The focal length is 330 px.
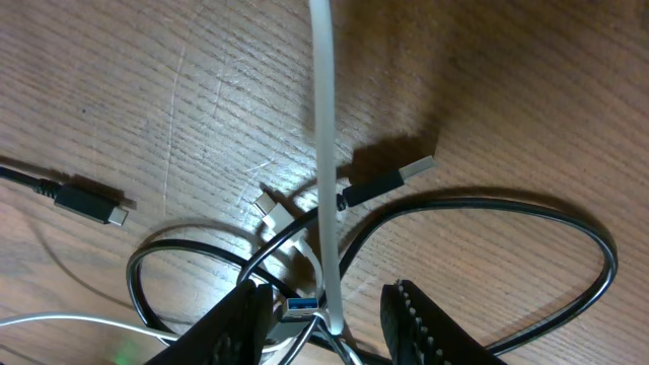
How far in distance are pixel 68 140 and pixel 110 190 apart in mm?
24

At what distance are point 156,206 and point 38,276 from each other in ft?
0.293

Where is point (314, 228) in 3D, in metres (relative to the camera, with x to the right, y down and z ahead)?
(-0.005, 0.019, 0.139)

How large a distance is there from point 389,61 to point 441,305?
0.118 m

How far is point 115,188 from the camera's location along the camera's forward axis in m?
0.138

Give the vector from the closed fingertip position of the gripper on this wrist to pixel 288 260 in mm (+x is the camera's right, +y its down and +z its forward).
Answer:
(-17, 2, 56)

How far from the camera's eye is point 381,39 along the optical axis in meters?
0.103

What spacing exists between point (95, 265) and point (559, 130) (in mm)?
210

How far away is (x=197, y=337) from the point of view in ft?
0.207

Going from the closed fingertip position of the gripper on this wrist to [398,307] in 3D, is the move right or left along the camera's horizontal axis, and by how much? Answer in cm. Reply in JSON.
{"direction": "right", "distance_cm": 1.9}

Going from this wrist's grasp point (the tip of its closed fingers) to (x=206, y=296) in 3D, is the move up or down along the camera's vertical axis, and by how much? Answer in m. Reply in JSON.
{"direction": "down", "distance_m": 0.025}

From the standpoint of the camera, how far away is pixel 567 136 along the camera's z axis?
115 mm

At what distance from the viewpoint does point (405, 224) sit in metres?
0.138

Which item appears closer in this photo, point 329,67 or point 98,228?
point 329,67

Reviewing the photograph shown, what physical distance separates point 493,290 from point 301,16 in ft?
0.469

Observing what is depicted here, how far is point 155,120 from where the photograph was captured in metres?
0.122

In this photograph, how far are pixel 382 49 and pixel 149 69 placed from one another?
0.079 m

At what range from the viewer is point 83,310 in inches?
7.12

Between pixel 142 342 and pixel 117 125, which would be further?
pixel 142 342

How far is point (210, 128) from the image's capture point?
122 millimetres

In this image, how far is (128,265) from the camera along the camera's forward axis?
0.511 feet

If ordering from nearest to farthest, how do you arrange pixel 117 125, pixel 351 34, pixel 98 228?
pixel 351 34 → pixel 117 125 → pixel 98 228

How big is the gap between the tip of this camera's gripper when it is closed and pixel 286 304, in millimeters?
61

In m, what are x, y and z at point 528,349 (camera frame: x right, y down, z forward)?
(0.107, 0.088, 0.173)

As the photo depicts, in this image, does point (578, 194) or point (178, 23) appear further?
point (578, 194)

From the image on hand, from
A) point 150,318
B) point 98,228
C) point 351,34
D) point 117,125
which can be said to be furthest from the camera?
point 150,318

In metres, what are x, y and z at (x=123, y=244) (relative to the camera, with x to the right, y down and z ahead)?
(-0.096, 0.029, 0.154)
